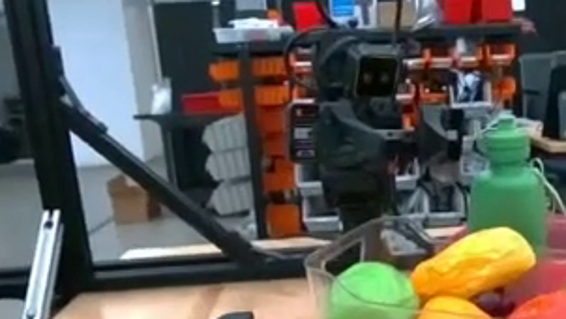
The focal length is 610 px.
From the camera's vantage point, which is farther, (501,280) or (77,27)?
(77,27)

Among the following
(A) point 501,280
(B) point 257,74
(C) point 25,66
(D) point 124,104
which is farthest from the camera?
(D) point 124,104

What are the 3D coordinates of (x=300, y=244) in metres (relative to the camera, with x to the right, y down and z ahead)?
(0.026, 0.116, 0.814)

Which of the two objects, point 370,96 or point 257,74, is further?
point 257,74

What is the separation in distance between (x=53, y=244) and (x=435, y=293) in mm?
469

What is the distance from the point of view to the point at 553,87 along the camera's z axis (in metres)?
2.27

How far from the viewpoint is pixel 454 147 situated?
0.61 meters

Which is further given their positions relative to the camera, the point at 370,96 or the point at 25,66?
the point at 25,66

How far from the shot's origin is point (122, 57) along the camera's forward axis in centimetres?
555.5

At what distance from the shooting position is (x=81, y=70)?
219.72 inches

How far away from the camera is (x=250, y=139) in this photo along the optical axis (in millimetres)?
2747

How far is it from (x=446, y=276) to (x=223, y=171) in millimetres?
2434

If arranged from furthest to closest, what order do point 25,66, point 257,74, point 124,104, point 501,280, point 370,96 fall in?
point 124,104, point 257,74, point 25,66, point 370,96, point 501,280

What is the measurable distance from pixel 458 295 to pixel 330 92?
10.16 inches

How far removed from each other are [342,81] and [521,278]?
0.894 feet

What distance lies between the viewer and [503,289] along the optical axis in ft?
1.60

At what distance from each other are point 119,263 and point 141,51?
4.91 metres

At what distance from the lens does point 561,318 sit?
370mm

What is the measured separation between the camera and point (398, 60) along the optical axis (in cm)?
60.1

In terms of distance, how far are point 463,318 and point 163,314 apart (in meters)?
0.37

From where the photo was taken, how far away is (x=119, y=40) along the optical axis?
18.219 ft

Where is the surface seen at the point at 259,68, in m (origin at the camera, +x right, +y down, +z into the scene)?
(-0.092, -0.404, 2.846)

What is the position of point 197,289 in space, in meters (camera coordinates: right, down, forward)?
(-0.101, 0.159, 0.741)
